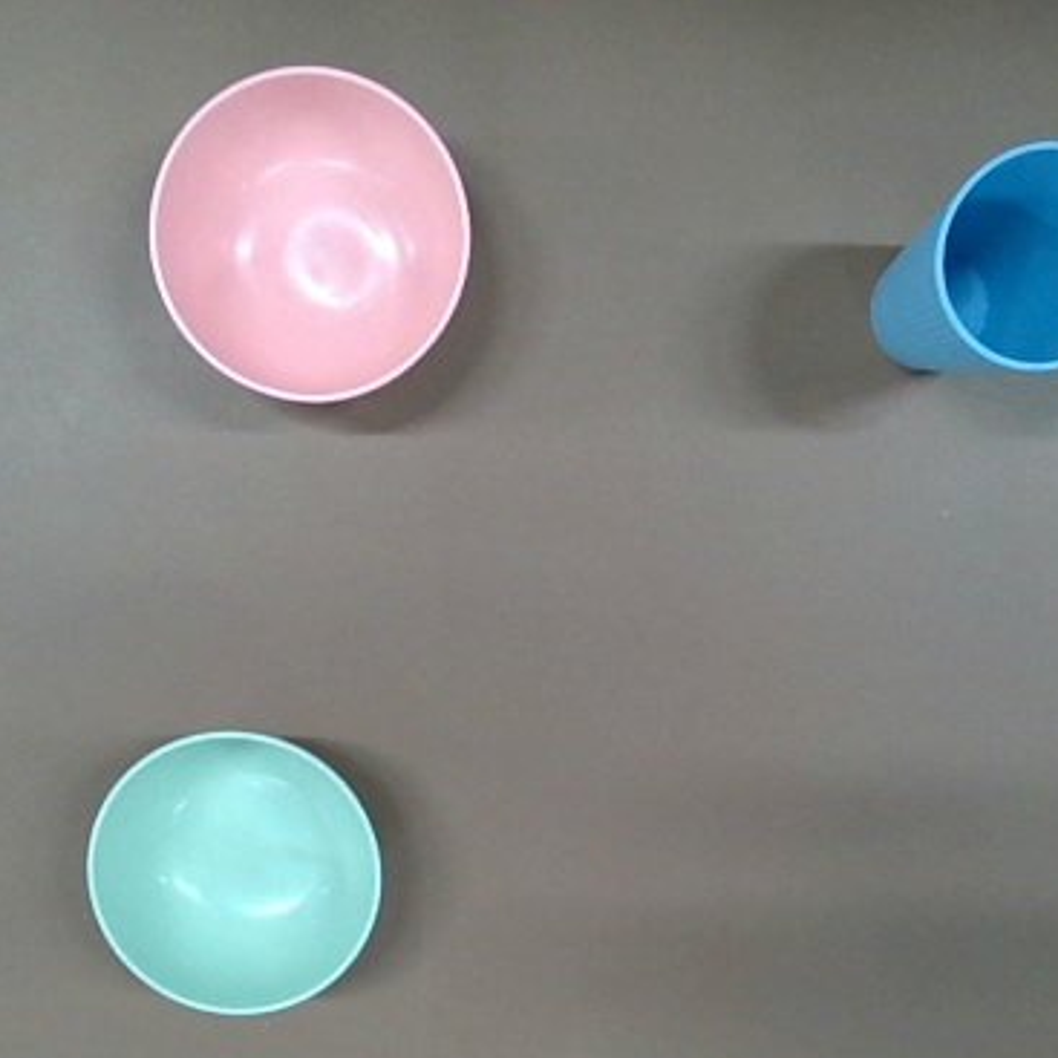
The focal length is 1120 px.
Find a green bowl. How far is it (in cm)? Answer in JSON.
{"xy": [234, 854], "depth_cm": 56.1}
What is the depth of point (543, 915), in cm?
57.0
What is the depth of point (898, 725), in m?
0.554
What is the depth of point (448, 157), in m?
0.467
